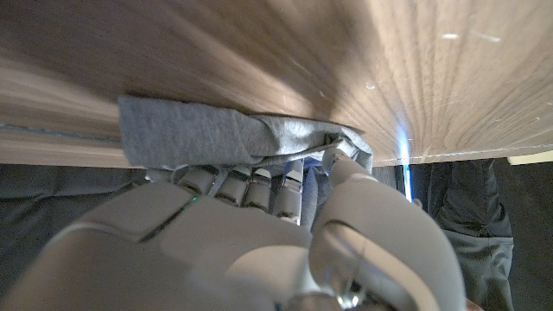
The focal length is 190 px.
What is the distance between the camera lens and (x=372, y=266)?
0.156ft

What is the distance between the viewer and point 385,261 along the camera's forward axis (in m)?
0.05

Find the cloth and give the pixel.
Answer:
[217,139]
